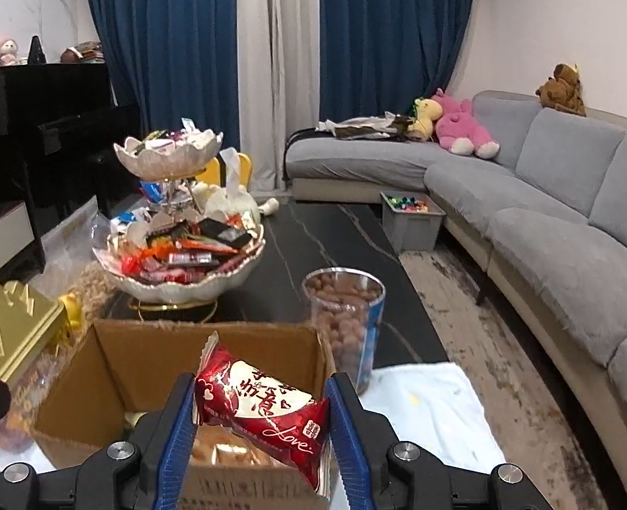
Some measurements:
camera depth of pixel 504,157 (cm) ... 194.6
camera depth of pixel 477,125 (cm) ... 208.8
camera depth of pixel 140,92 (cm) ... 226.9
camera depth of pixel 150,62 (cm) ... 216.2
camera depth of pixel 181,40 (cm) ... 212.6
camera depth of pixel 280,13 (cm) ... 215.7
